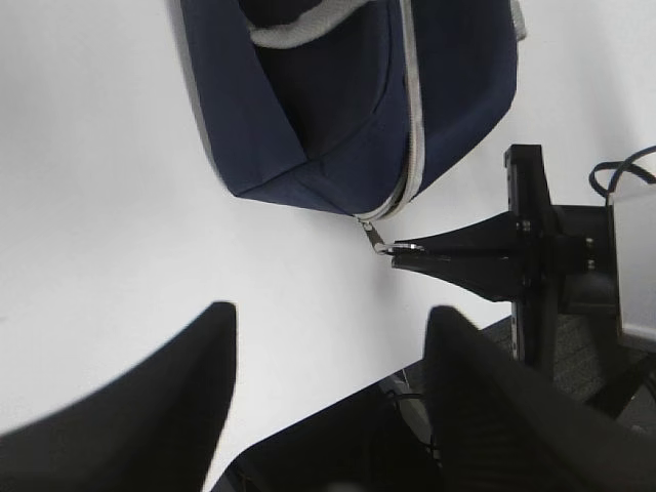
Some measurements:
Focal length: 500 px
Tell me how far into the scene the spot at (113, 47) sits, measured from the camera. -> roughly 38.0 centimeters
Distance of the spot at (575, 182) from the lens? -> roughly 53.6 centimeters
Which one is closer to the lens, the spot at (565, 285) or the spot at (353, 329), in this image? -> the spot at (565, 285)
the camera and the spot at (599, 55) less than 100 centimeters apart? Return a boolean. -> true
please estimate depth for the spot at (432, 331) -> roughly 11.4 centimeters
